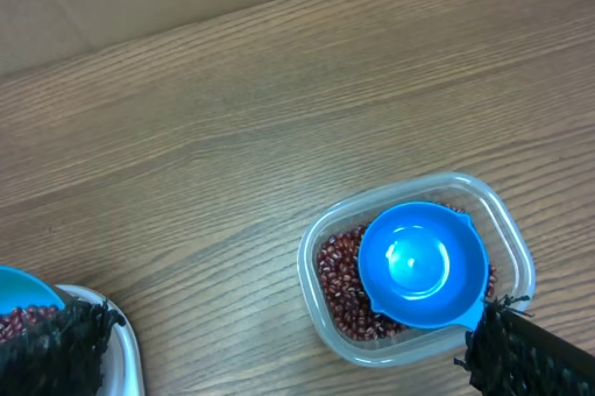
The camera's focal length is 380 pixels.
Input: Hey, how wide's the blue bowl at (x=423, y=263)? Answer in inches. Reply in plain English.
Output: Side to side, the width of the blue bowl at (x=423, y=263) is about 3.4 in.
Input: Find the distance between the blue bowl at (x=423, y=263) and the camera. Answer in inches. Reply in plain English.
Output: Along the camera's viewing axis, the blue bowl at (x=423, y=263) is 11.4 in out.
